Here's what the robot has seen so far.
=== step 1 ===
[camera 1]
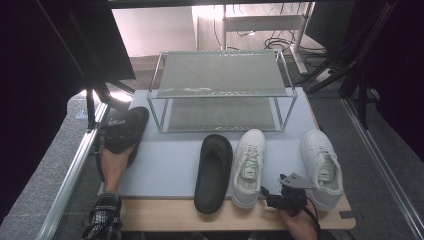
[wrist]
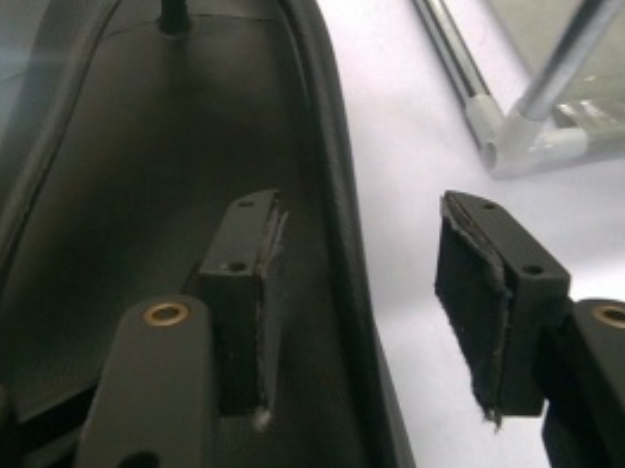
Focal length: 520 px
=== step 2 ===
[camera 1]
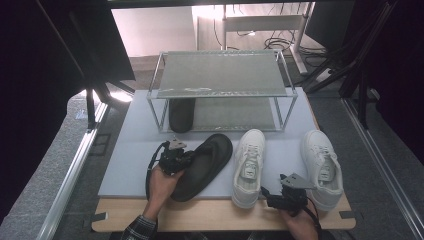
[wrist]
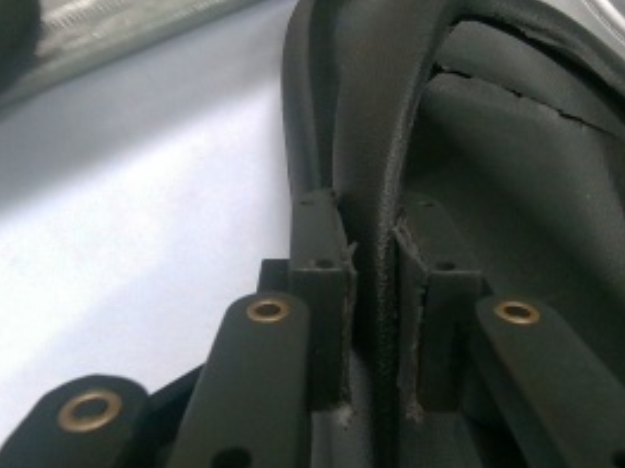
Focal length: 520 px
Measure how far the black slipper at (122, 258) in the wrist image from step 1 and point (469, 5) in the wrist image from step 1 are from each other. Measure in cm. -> 17.6
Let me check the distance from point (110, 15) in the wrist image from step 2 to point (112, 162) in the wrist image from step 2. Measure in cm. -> 6.7
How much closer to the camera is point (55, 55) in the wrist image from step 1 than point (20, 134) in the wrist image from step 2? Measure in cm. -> 6.1
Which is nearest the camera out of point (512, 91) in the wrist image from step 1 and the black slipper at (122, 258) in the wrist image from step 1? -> black slipper at (122, 258) in the wrist image from step 1
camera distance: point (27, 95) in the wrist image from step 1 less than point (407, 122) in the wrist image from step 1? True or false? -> True
